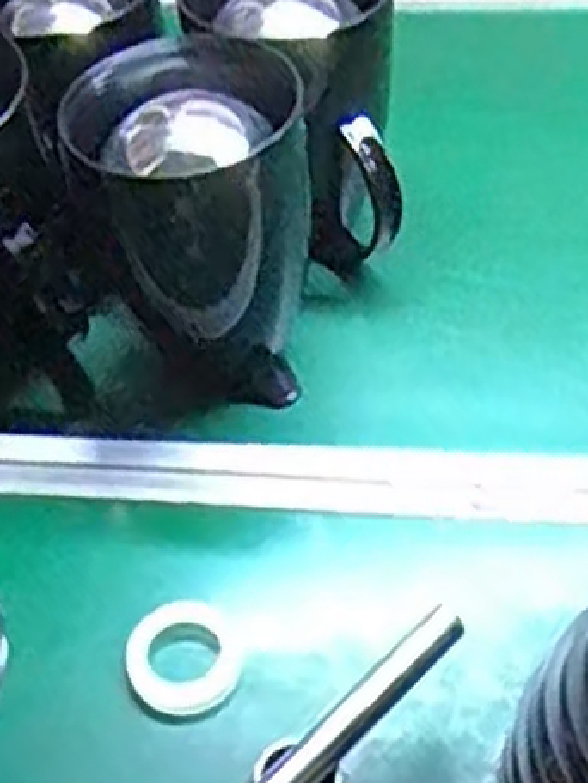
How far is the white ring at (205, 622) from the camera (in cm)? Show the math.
Endpoints: (183, 599), (183, 719)
Real span: about 6.1 cm
Apparent span = 719 - 599 = 120 px
Focal length: about 1180 px
Depth = focal length * real span / apparent span = 1180 * 6.1 / 120 = 60.0 cm
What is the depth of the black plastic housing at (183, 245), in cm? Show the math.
Endpoints: (223, 36), (223, 399)
Real span: about 21.7 cm
Apparent span = 399 - 36 = 363 px
Depth = focal length * real span / apparent span = 1180 * 21.7 / 363 = 70.5 cm
